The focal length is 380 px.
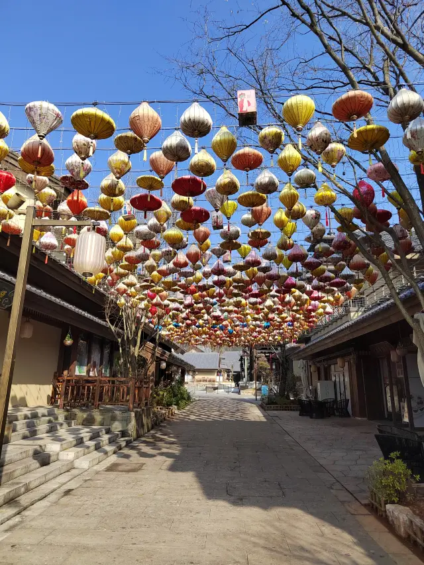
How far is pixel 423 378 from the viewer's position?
5664 millimetres

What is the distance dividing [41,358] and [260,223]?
9.75 meters

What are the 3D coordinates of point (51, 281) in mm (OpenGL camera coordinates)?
(-4747, 20, -11133)

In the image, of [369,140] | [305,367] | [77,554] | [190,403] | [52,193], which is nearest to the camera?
[77,554]

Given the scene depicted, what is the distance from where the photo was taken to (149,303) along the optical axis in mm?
14344

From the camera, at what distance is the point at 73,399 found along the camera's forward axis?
12.1 meters

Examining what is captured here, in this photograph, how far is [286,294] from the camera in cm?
1415

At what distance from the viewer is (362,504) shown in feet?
18.7

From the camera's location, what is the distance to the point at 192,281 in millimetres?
11758

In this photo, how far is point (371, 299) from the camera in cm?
2078

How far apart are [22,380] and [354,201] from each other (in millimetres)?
11026

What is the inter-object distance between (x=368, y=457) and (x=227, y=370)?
68.8 meters

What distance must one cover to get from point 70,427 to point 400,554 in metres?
9.03

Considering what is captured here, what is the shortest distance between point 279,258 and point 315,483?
514 centimetres

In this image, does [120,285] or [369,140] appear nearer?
[369,140]

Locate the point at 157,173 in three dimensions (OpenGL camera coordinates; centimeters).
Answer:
(-93, 185, -638)

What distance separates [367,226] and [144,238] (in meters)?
4.79

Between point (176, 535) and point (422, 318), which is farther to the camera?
point (422, 318)

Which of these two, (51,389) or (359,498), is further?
(51,389)

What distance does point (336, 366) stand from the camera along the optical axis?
22547 mm

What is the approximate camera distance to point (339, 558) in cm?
391

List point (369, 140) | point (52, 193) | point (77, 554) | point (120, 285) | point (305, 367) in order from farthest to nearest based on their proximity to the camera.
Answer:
point (305, 367), point (120, 285), point (52, 193), point (369, 140), point (77, 554)

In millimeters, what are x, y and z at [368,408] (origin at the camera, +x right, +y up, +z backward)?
(7167, -5758, -17234)
